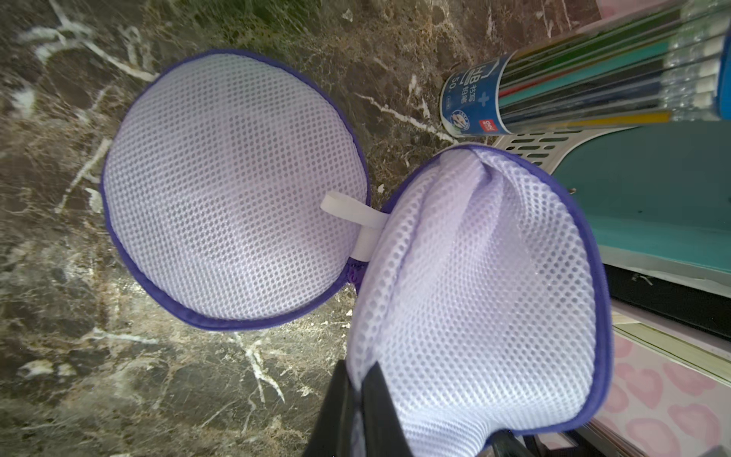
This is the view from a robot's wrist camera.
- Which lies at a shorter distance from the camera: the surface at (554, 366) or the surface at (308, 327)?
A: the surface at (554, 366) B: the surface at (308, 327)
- A
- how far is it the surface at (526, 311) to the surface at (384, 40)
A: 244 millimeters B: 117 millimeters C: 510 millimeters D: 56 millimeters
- A
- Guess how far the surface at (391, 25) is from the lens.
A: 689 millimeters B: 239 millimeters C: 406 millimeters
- B
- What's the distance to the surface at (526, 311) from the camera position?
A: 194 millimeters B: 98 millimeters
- B
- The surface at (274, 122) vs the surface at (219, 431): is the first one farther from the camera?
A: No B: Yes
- A
